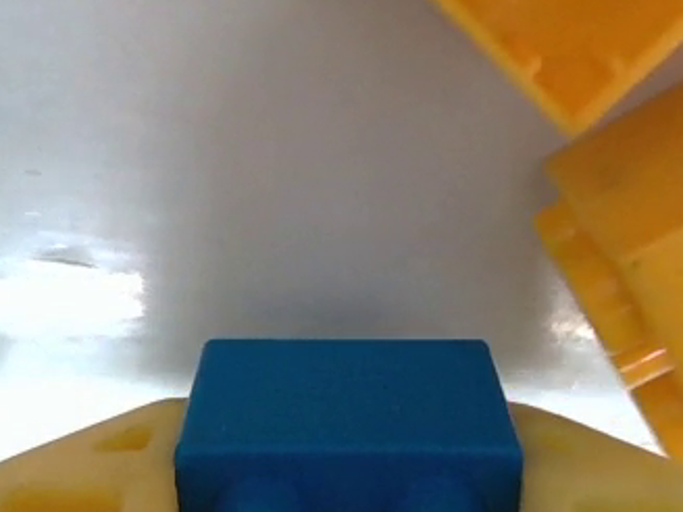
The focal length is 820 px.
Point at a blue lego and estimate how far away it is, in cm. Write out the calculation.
Position in the image: (348, 469)
Endpoints: (180, 497), (519, 497)
Span in the image = 519 - 180 = 339 px
Real span ≈ 3.1 cm
Depth = focal length × real span / span in the image = 820 × 3.1 / 339 = 7.5 cm
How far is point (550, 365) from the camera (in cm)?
11.1
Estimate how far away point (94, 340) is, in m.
0.110
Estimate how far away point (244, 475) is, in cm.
7.4
